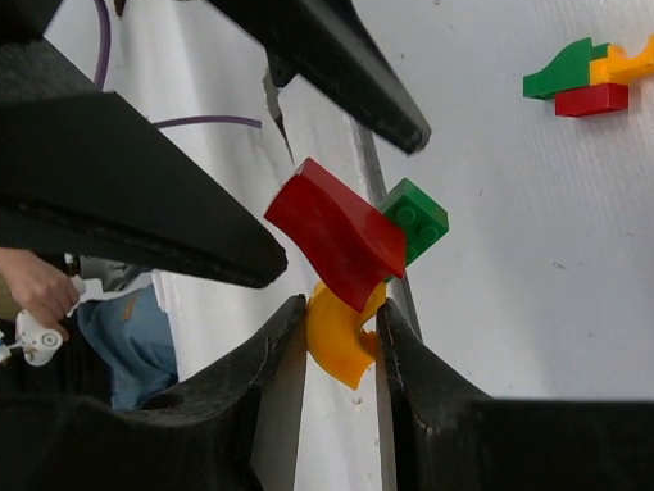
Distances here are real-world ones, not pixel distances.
(1) I'd like to know the distance between point (36, 203) and point (3, 139).
Solution: 1.3 centimeters
(2) How far does point (18, 241) lie from the point of view of this shot?
Options: 4.2 centimeters | 8.7 centimeters | 6.1 centimeters
Solution: 8.7 centimeters
(3) Depth reading at point (594, 483)?
Options: 0.7 centimeters | 0.3 centimeters | 1.4 centimeters | 2.9 centimeters
Solution: 2.9 centimeters
(4) Estimate the camera's range to point (36, 203).
Options: 8.3 centimeters | 5.7 centimeters
Solution: 8.3 centimeters
